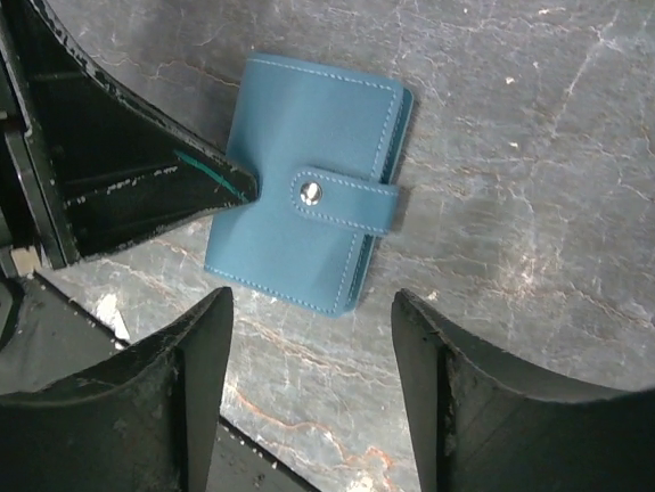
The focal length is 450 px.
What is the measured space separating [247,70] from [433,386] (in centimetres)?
15.7

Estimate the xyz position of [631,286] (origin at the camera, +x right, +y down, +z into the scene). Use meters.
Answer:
(0.123, 0.016, 0.181)

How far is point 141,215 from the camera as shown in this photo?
17.1cm

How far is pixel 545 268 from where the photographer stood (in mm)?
189

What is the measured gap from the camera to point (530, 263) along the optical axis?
0.625ft

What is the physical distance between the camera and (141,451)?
7.4 centimetres

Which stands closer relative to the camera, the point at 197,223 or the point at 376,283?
the point at 376,283

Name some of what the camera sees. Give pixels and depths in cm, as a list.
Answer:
- card holder (309,189): 19.2 cm

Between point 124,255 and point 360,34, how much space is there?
0.173 m

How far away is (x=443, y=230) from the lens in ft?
0.653

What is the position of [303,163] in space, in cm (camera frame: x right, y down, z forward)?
(-1.0, -3.6, 19.2)

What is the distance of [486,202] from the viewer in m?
0.192

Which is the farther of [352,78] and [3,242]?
[352,78]

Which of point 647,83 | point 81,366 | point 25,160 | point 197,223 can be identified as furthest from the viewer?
point 81,366

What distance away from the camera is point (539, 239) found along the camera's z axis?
18.8cm

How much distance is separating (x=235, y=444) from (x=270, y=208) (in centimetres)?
13.9

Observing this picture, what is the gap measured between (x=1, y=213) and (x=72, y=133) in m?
0.033

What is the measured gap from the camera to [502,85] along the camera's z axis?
0.602 feet
